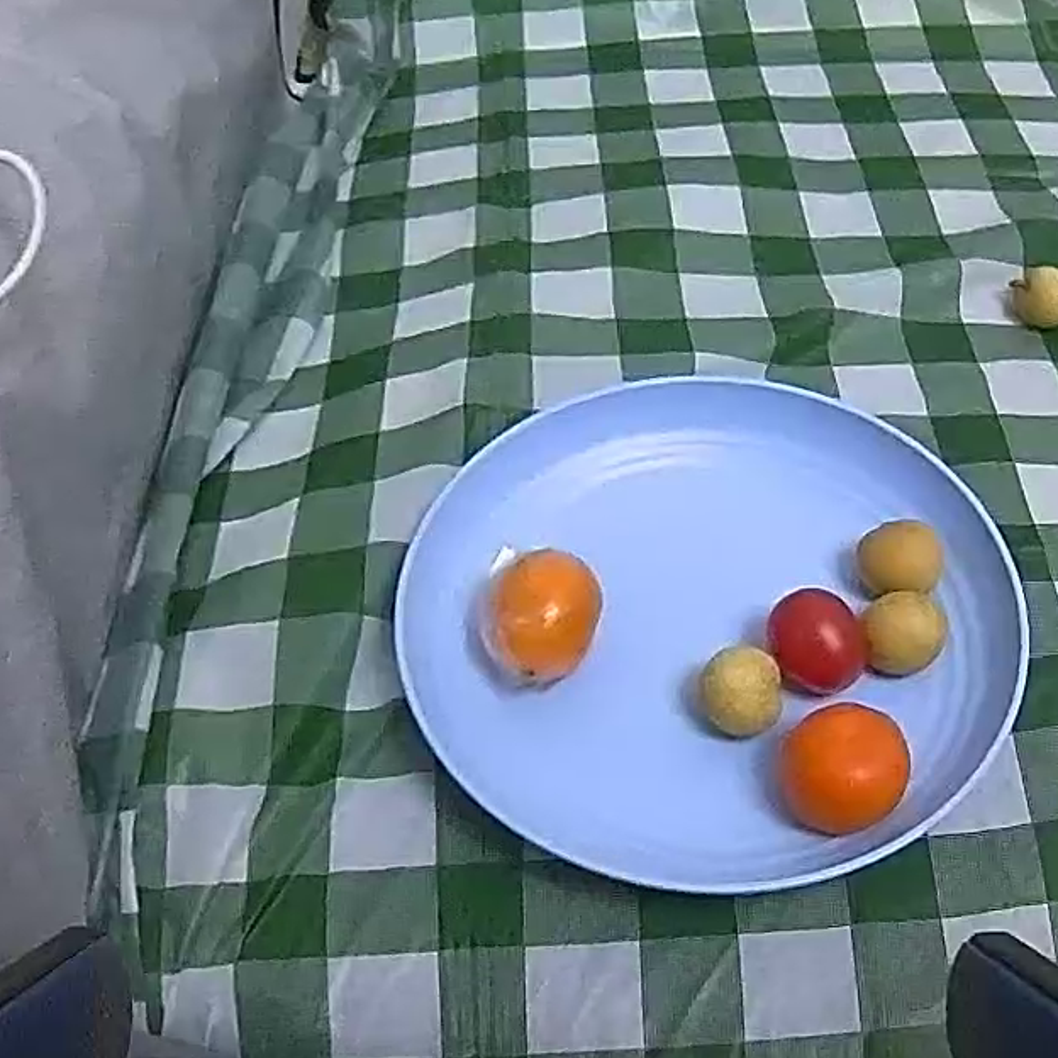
**Question:** A case fits the blue plate seen at (709, 495) snugly. Would there be room to spare if the orange fruit seen at (840, 763) were put in it instead?
**Answer:** Yes.

**Question:** Would a computed width ratio of the orange fruit seen at (840, 763) over the blue plate seen at (709, 495) below one be a mistake?
**Answer:** No.

